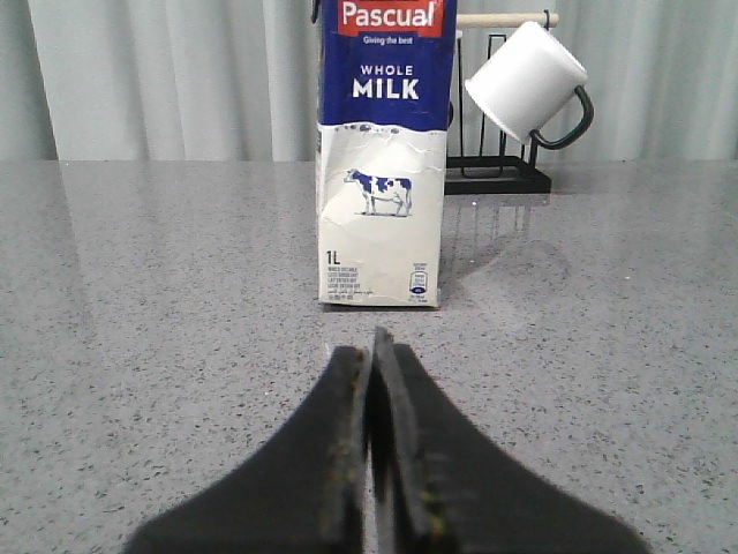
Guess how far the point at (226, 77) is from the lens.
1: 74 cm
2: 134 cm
1
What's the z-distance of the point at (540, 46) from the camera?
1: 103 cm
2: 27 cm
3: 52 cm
3
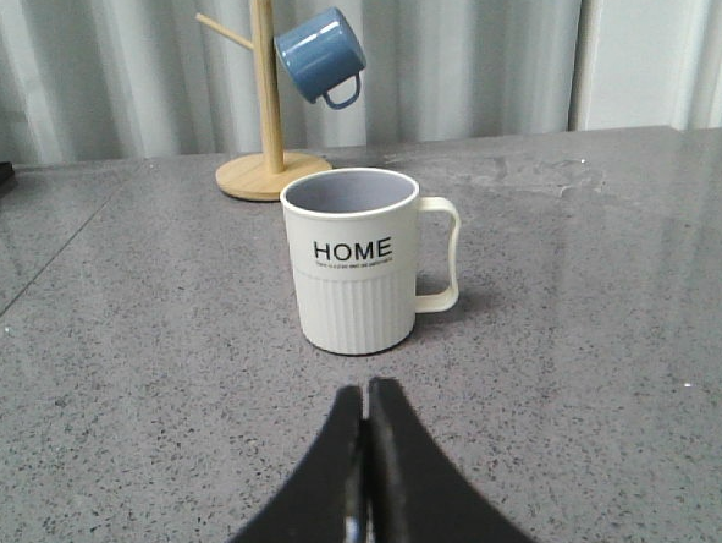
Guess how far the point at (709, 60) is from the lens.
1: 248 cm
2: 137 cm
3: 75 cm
3
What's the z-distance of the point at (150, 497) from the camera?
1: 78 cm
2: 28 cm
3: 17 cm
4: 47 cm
2
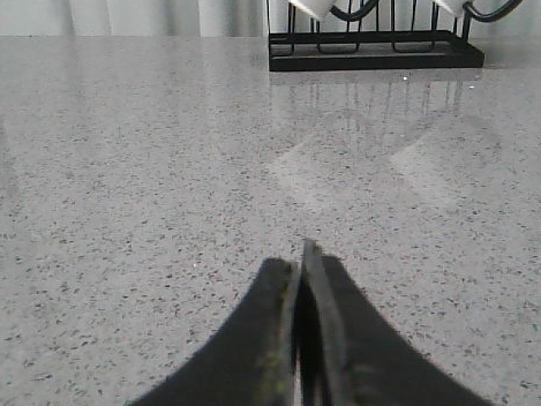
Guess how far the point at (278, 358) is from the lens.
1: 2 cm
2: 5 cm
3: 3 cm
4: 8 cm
4
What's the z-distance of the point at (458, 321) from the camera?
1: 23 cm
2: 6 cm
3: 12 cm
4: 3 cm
1
